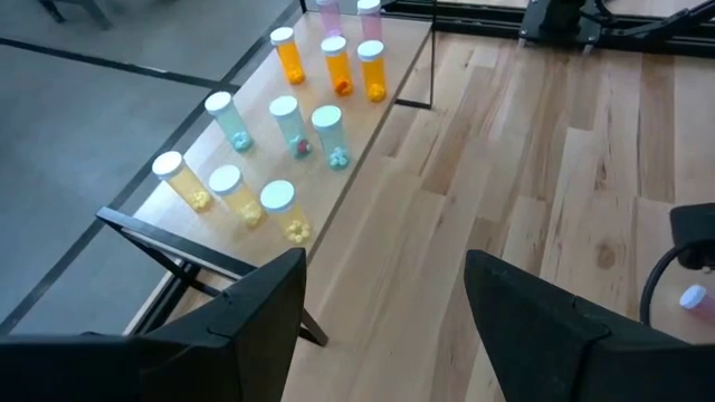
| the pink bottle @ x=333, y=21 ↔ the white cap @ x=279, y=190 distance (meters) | 0.30 |
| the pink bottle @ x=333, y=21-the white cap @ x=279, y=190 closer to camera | white cap |
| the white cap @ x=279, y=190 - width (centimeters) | 3 |
